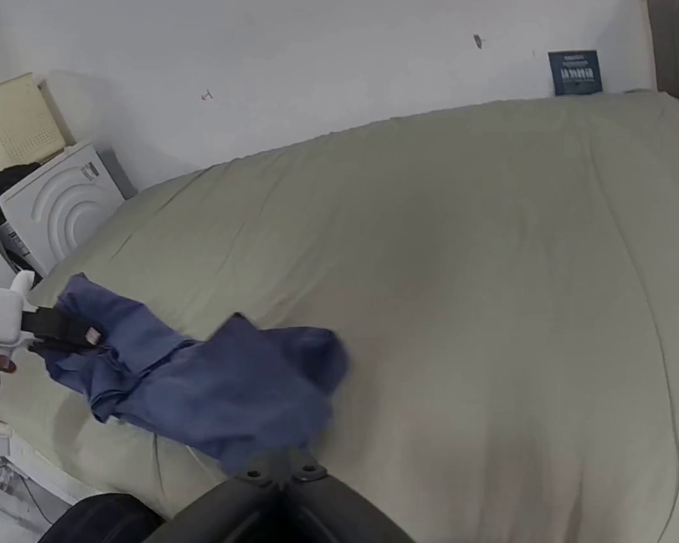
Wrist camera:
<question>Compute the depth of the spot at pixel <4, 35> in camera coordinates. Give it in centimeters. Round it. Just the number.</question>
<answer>107</answer>
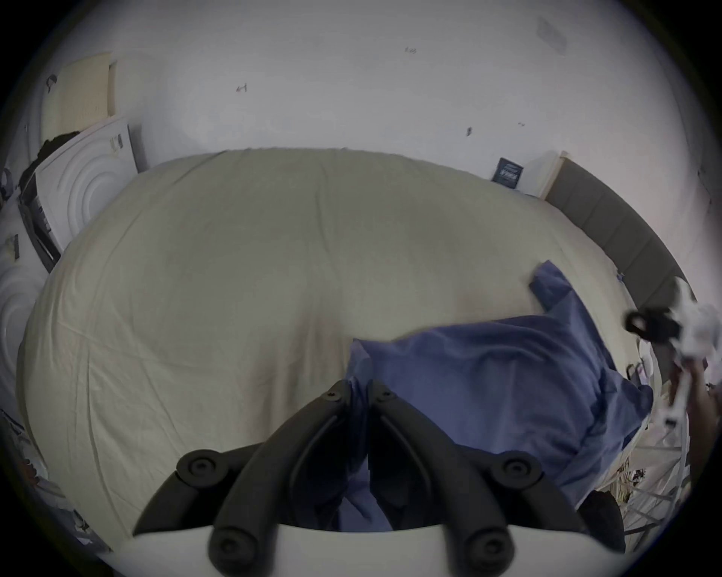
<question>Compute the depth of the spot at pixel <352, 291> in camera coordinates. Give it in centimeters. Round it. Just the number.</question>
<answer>25</answer>
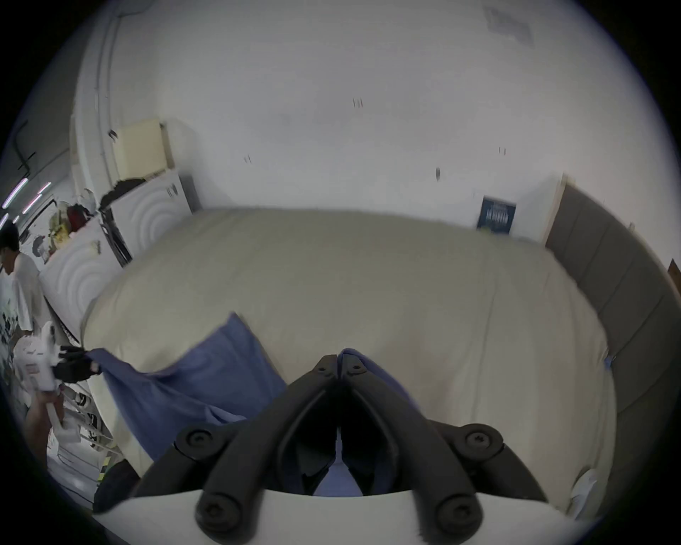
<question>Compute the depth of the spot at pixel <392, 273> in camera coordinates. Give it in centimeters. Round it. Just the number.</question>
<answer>52</answer>
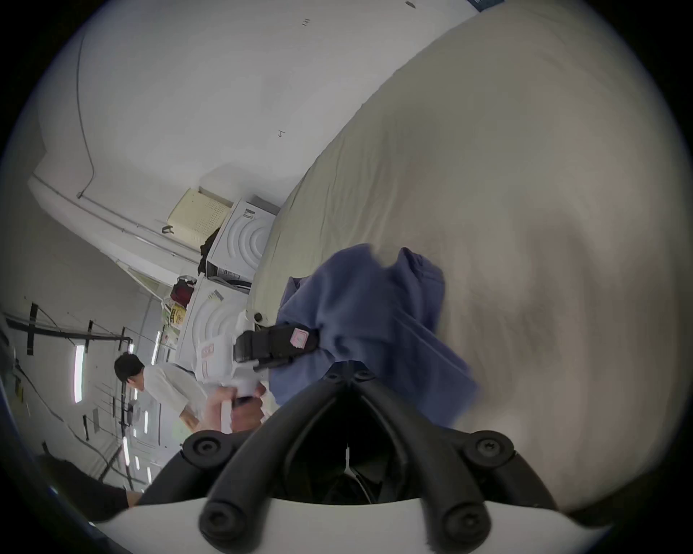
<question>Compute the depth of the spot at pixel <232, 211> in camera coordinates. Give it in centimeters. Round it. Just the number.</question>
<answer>127</answer>
